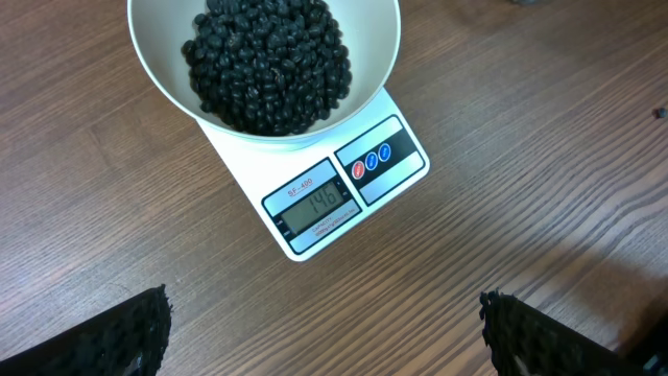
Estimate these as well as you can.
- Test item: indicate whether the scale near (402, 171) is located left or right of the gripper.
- Horizontally, the scale near (402, 171) is offset from the gripper to the right.
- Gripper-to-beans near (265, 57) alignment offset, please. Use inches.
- Getting the TCP in line with the beans near (265, 57) takes 2.0 inches left and 1.9 inches up.
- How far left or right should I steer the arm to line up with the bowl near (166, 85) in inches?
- The horizontal offset in the image from the tool tip to the bowl near (166, 85) is 4.0 inches left.
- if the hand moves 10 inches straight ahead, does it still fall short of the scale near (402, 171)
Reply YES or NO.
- NO
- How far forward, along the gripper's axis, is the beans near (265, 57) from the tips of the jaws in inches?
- Along where the gripper points, the separation between its tips and the beans near (265, 57) is 7.7 inches.
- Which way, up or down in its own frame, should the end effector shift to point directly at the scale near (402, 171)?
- In the gripper's own frame, pointing straight at the scale near (402, 171) requires the gripper to move down.
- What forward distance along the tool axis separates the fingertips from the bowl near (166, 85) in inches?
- In the pointing direction, the distance still to close between the jaws and the bowl near (166, 85) is 5.5 inches.
